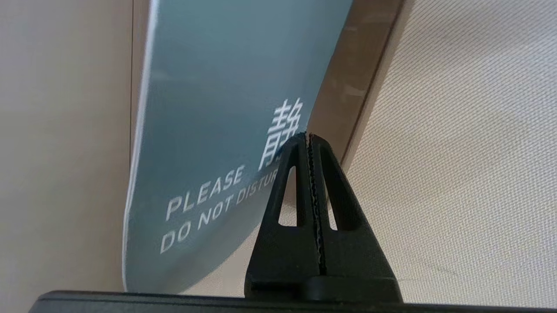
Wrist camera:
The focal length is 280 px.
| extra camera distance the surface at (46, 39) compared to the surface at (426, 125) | 21.6 cm |
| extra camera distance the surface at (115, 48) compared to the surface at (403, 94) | 28.4 cm |
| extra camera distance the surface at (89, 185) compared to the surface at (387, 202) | 33.2 cm |
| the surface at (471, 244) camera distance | 14.9 cm |
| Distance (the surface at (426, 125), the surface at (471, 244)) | 7.1 cm |
